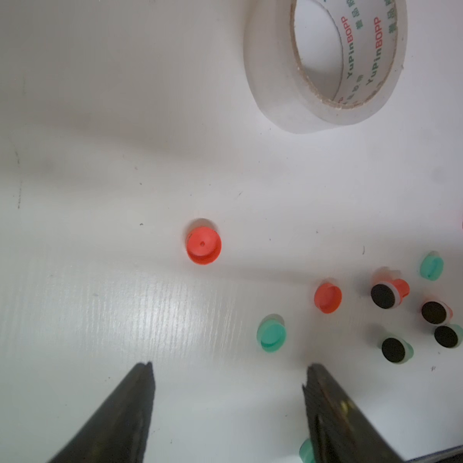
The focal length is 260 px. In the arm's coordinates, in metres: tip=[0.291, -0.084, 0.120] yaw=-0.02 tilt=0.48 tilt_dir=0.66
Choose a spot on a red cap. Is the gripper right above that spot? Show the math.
Red cap: pixel (204, 240)
Spot straight below the gripper: (176, 278)
Gap right in the image ≈ 0.020 m
Gap up in the image ≈ 0.026 m
Image right, in the arm's axes = (cos(yaw), sin(yaw)) = (cos(-0.02), sin(-0.02)) = (1.000, -0.020)
Image up, in the arm's axes = (-sin(yaw), cos(yaw)) = (0.020, 1.000)
Move = gap right · image right + gap up · image up = 0.020 · (1.000, -0.020) + 0.026 · (0.020, 1.000) = (0.021, 0.026) m
Goal = tip + move = (0.291, -0.084) + (0.021, 0.026) = (0.312, -0.058) m
Length of the move = √(0.021² + 0.026²) = 0.033 m
Lined up (within 0.02 m)? 0.033 ≥ 0.02, so no
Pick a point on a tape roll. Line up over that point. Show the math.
Tape roll: pixel (360, 81)
Spot straight below the gripper: (176, 278)
Gap right in the image ≈ 0.131 m
Gap up in the image ≈ 0.134 m
Image right, in the arm's axes = (cos(yaw), sin(yaw)) = (cos(-0.02), sin(-0.02)) = (1.000, -0.020)
Image up, in the arm's axes = (-sin(yaw), cos(yaw)) = (0.020, 1.000)
Move = gap right · image right + gap up · image up = 0.131 · (1.000, -0.020) + 0.134 · (0.020, 1.000) = (0.134, 0.131) m
Goal = tip + move = (0.291, -0.084) + (0.134, 0.131) = (0.425, 0.047) m
Length of the move = √(0.134² + 0.131²) = 0.187 m
Lined up before moving (within 0.02 m)? 0.187 ≥ 0.02, so no
